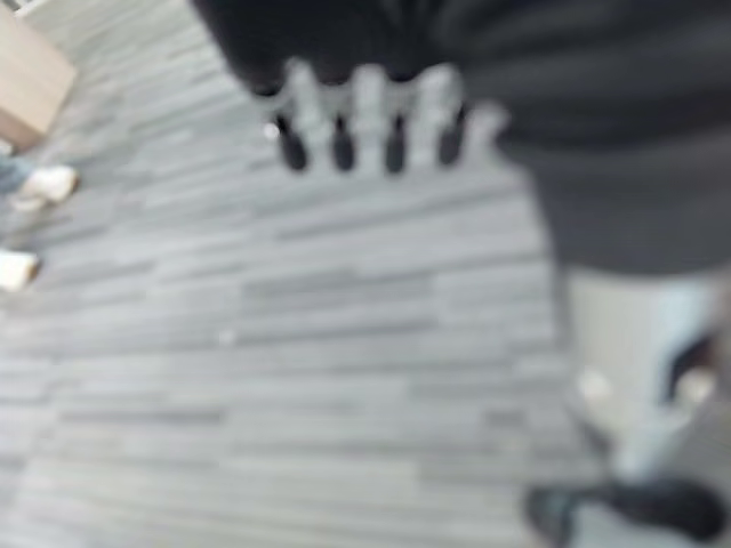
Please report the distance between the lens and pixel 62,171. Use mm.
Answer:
970
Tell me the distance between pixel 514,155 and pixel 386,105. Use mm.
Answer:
52
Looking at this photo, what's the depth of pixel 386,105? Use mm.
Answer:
116
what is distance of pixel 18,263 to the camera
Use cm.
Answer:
90.0
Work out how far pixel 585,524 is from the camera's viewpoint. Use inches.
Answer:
11.4
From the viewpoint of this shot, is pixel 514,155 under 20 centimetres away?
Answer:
yes
